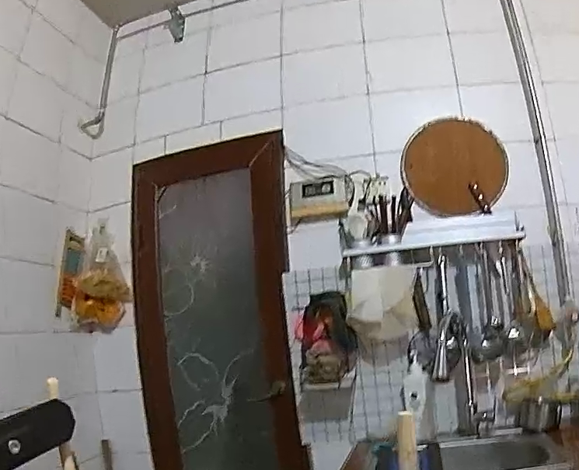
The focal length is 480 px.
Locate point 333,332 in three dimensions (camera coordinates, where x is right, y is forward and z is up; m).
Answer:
(0.137, 1.475, -0.303)

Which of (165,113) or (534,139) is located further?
(165,113)

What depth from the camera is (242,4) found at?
78.13 inches

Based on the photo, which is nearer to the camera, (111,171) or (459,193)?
(459,193)

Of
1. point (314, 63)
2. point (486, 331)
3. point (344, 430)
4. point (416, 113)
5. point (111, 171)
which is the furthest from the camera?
point (111, 171)

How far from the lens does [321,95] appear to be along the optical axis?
1.78 m

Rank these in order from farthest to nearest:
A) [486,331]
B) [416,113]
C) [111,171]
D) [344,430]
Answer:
[111,171], [416,113], [344,430], [486,331]

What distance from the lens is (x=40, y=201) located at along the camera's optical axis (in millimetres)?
1682

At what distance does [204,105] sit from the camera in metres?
1.91

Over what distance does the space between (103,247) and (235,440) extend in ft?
2.95

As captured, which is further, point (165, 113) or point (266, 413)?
point (165, 113)

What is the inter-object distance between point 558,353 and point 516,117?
2.817 feet

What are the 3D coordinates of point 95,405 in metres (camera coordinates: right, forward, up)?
(-0.829, 1.777, -0.643)

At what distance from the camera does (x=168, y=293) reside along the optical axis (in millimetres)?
1804

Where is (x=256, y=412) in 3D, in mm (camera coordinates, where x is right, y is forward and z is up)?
(-134, 1615, -617)

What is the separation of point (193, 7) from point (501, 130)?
1.48m

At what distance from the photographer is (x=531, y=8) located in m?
1.65

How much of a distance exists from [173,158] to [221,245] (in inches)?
17.23

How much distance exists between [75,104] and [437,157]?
60.40 inches

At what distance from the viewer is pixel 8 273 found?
1.46 m

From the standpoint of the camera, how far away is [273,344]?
1634mm

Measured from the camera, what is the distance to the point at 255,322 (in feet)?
5.50

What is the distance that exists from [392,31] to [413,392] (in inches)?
53.79
